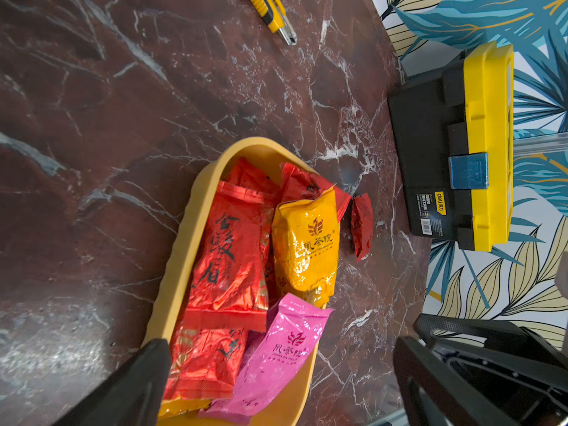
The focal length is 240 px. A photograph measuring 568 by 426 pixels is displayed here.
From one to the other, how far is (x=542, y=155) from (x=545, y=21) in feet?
1.28

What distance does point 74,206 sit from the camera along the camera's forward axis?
163mm

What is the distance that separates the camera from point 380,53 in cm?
47.2

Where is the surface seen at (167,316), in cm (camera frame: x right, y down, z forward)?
(-7.3, 6.0, 14.7)

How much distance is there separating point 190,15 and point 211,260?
0.683 feet

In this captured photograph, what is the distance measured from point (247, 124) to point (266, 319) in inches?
7.39

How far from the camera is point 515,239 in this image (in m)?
0.67

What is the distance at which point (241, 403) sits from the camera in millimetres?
205

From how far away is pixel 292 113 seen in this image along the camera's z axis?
0.31 m

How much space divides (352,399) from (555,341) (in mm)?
523

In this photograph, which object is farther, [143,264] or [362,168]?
[362,168]

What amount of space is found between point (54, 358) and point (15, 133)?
0.454ft

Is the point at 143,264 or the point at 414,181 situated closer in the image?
the point at 143,264

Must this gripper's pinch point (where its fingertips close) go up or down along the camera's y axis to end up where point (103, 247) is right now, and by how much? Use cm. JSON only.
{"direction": "up", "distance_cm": 2.6}

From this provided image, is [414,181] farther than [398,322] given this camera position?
No

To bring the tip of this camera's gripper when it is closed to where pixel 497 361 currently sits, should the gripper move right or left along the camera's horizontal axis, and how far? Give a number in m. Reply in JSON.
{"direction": "right", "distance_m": 0.142}

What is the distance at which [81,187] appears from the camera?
0.543ft

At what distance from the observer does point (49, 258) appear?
0.509 ft

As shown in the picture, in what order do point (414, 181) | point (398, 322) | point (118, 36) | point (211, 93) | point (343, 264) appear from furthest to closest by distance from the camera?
point (398, 322) → point (414, 181) → point (343, 264) → point (211, 93) → point (118, 36)

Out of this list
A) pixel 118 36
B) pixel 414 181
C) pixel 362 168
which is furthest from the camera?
pixel 414 181

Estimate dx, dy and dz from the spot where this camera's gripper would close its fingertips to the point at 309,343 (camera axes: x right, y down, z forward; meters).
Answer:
(0.022, 0.050, 0.102)

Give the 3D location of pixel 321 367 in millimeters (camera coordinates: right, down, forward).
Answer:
(57, 222, 368)

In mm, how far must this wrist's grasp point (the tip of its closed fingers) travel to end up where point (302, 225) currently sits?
94

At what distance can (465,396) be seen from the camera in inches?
2.55

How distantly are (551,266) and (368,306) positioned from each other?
0.52 meters

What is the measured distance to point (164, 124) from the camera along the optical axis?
20.2cm

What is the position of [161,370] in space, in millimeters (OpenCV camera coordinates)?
(-46, 55, 88)
